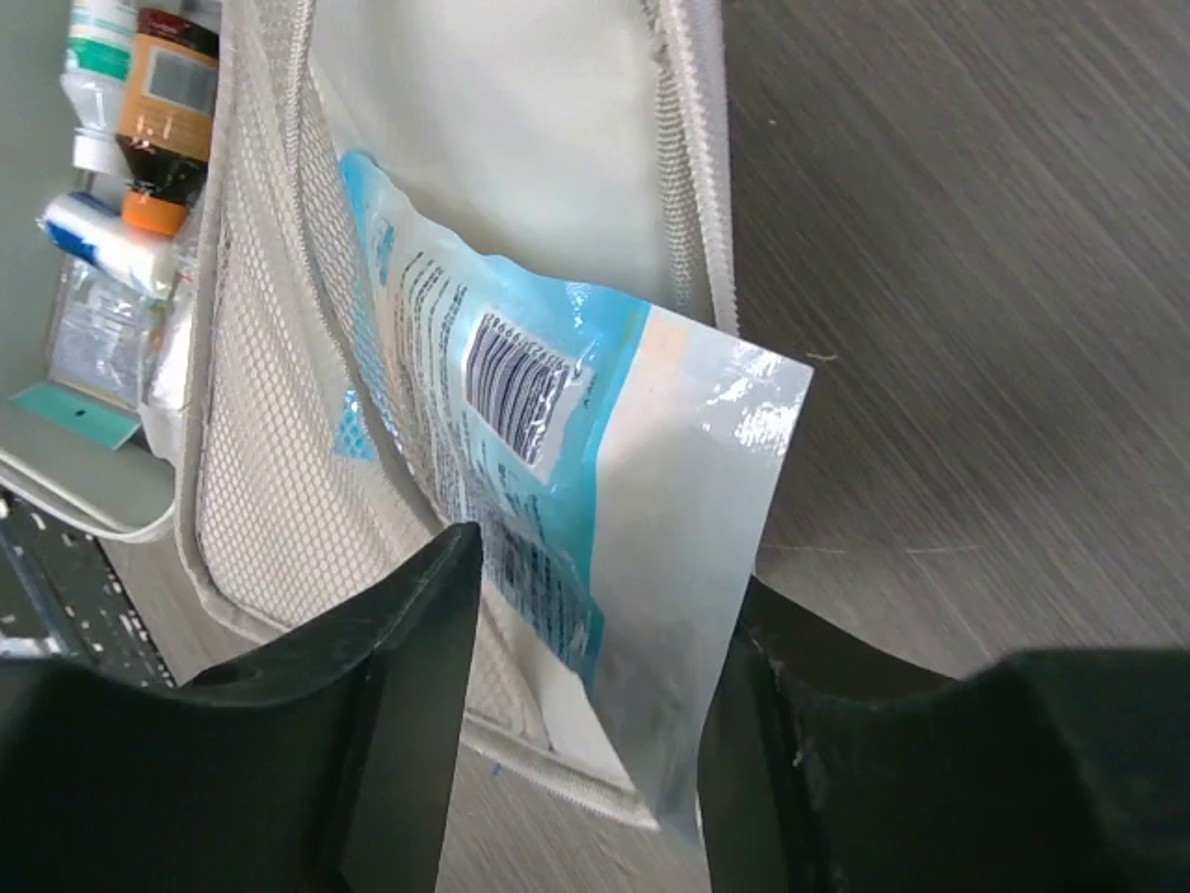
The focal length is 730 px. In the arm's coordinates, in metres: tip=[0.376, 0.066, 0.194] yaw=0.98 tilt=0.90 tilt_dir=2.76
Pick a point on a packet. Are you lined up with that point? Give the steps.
Packet: pixel (608, 432)
Going straight down, the gripper lands at: (574, 542)
Error right in the image ≈ 0.016 m
Error up in the image ≈ 0.021 m
Image right, in the arm's axes = (cos(yaw), sin(yaw)) = (cos(0.98), sin(0.98)) = (0.557, 0.830)
Image up, in the arm's axes = (-sin(yaw), cos(yaw)) = (-0.830, 0.557)
Move = error right × image right + error up × image up = 0.016 × (0.557, 0.830) + 0.021 × (-0.830, 0.557) = (-0.009, 0.025) m
New position = tip + move = (0.376, 0.066) + (-0.009, 0.025) = (0.367, 0.091) m
Distance to move = √((-0.009)² + 0.025²) = 0.027 m
Lined up (within 0.02 m)? 0.027 ≥ 0.02, so no
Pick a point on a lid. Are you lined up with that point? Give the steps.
Lid: pixel (145, 213)
Going straight down, the gripper lands at: (574, 542)
Error right in the image ≈ -0.251 m
Error up in the image ≈ 0.134 m
Image right, in the arm's axes = (cos(yaw), sin(yaw)) = (cos(0.98), sin(0.98)) = (0.557, 0.830)
Image up, in the arm's axes = (-sin(yaw), cos(yaw)) = (-0.830, 0.557)
Move = error right × image right + error up × image up = -0.251 × (0.557, 0.830) + 0.134 × (-0.830, 0.557) = (-0.251, -0.134) m
New position = tip + move = (0.376, 0.066) + (-0.251, -0.134) = (0.125, -0.068) m
Distance to move = √((-0.251)² + (-0.134)²) = 0.285 m
Lined up (within 0.02 m)? 0.285 ≥ 0.02, so no
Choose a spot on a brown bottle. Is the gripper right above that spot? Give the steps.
Brown bottle: pixel (162, 134)
Going straight down, the gripper lands at: (574, 542)
Error right in the image ≈ -0.229 m
Error up in the image ≈ 0.164 m
Image right, in the arm's axes = (cos(yaw), sin(yaw)) = (cos(0.98), sin(0.98)) = (0.557, 0.830)
Image up, in the arm's axes = (-sin(yaw), cos(yaw)) = (-0.830, 0.557)
Move = error right × image right + error up × image up = -0.229 × (0.557, 0.830) + 0.164 × (-0.830, 0.557) = (-0.264, -0.099) m
New position = tip + move = (0.376, 0.066) + (-0.264, -0.099) = (0.112, -0.033) m
Distance to move = √((-0.264)² + (-0.099)²) = 0.282 m
Lined up (within 0.02 m)? 0.282 ≥ 0.02, so no
